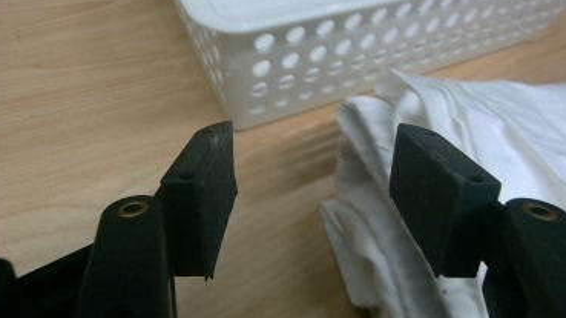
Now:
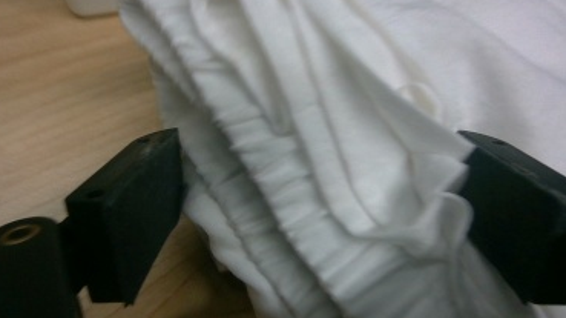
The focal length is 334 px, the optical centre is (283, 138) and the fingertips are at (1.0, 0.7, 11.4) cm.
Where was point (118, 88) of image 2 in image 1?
[272, 189]
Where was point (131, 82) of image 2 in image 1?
[279, 184]
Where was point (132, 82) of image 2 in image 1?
[280, 184]
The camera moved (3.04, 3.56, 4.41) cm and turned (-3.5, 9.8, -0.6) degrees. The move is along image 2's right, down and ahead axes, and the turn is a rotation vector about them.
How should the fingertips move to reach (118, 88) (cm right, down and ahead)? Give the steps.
Same point in image 1: (272, 189)
Lens distortion: small
Corrected for the turn = (272, 189) rotated by (3.5, -9.8, 0.6) degrees = (214, 169)
Disparity in x = 214 - 118 = 96 px
Pixels from centre = 214 - 283 = -69 px
Depth = (focal length * move right - pixels from centre * move ahead) / disparity = (334 * 3.04 - (-69) * 4.41) / 96 = (1015.36 - (-304.29)) / 96 = 1319.65 / 96 = 13.7 cm
Right of the camera = (x - centre x) * depth / focal length = (118 - 283) * 13.7 / 334 = -6.8 cm
Down from the camera = (y - centre y) * depth / focal length = (88 - 138) * 13.7 / 334 = -2.1 cm
From the fingertips = (right, down, depth) - fingertips = (-6.8, -2.1, 13.7) - (1.0, 0.7, 11.4) = (-7.8, -2.8, 2.3) cm
Between the fingers? no
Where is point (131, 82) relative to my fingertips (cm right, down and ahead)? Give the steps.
Same point in image 1: (279, 184)
Lens distortion: small
Corrected for the turn = (279, 184) rotated by (3.5, -9.8, 0.6) degrees = (221, 164)
Disparity in x = 221 - 131 = 90 px
Pixels from centre = 221 - 283 = -62 px
Depth = (focal length * move right - pixels from centre * move ahead) / disparity = (334 * 3.04 - (-62) * 4.41) / 90 = (1015.36 - (-273.42)) / 90 = 1288.78 / 90 = 14.3 cm
Right of the camera = (x - centre x) * depth / focal length = (131 - 283) * 14.3 / 334 = -6.5 cm
Down from the camera = (y - centre y) * depth / focal length = (82 - 138) * 14.3 / 334 = -2.4 cm
From the fingertips = (right, down, depth) - fingertips = (-6.5, -2.4, 14.3) - (1.0, 0.7, 11.4) = (-7.5, -3.1, 2.9) cm
Between the fingers? no
